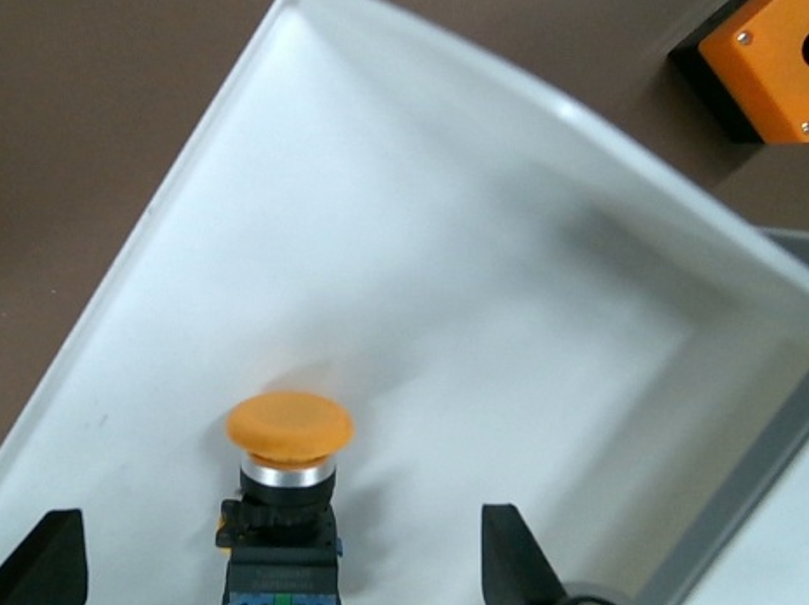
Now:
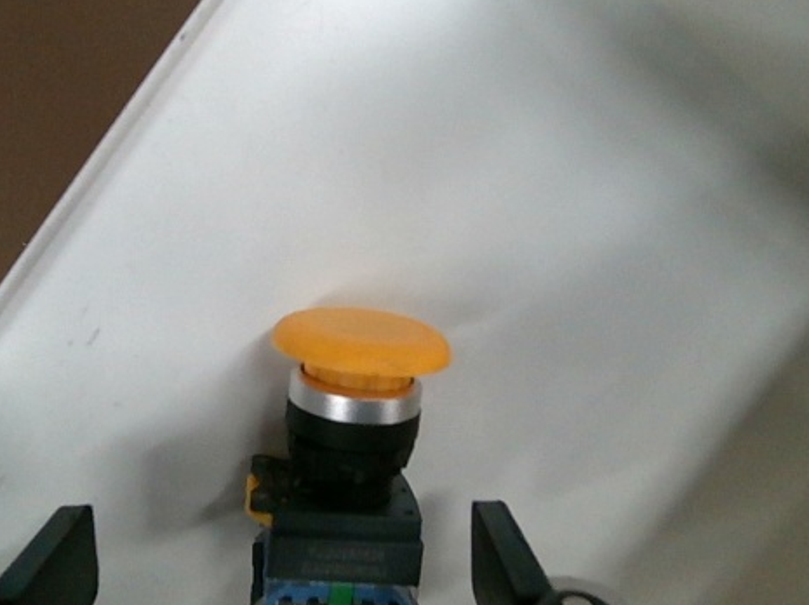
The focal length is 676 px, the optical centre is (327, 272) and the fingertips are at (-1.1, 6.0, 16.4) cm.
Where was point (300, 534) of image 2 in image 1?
[250, 563]
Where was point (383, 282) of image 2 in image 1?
[314, 369]
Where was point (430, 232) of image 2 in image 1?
[346, 332]
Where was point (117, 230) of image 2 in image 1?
[114, 346]
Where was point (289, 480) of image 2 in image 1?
[243, 523]
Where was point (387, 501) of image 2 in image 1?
[314, 535]
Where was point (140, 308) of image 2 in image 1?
[134, 398]
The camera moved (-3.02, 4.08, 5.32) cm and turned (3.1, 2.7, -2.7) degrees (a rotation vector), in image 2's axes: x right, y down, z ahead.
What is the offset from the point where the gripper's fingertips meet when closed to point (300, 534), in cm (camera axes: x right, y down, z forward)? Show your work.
In image 1: (250, 563)
Lens distortion: small
Corrected for the turn = (250, 563) rotated by (-3.1, -2.7, 2.7) degrees = (200, 605)
Parallax in x = 200 - 300 = -100 px
Pixels from centre = 200 - 327 = -127 px
Depth = (focal length * move right - pixels from centre * move ahead) / parallax = (676 * (-3.02) - (-127) * 5.32) / (-100) = (-2041.52 - (-675.64)) / (-100) = -1365.88 / (-100) = 13.7 cm
Right of the camera = (x - centre x) * depth / focal length = (300 - 327) * 13.7 / 676 = -0.5 cm
Down from the camera = (y - centre y) * depth / focal length = (534 - 272) * 13.7 / 676 = 5.3 cm
Offset = (right, down, depth) - fingertips = (-0.5, 5.3, 13.7) - (-1.1, 6.0, 16.4) = (0.6, -0.7, -2.7) cm
Between the fingers? maybe
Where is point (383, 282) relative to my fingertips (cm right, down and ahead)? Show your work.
In image 1: (314, 369)
Lens distortion: small
Corrected for the turn = (314, 369) rotated by (-3.1, -2.7, 2.7) degrees = (276, 405)
Parallax in y = 405 - 282 = 123 px
Pixels from centre = 405 - 272 = 133 px
Depth = (focal length * move down - pixels from centre * move ahead) / parallax = (676 * 4.08 - 133 * 5.32) / 123 = (2758.08 - 707.56) / 123 = 2050.52 / 123 = 16.7 cm
Right of the camera = (x - centre x) * depth / focal length = (383 - 327) * 16.7 / 676 = 1.4 cm
Down from the camera = (y - centre y) * depth / focal length = (282 - 272) * 16.7 / 676 = 0.2 cm
Offset = (right, down, depth) - fingertips = (1.4, 0.2, 16.7) - (-1.1, 6.0, 16.4) = (2.5, -5.8, 0.3) cm
Between the fingers? no
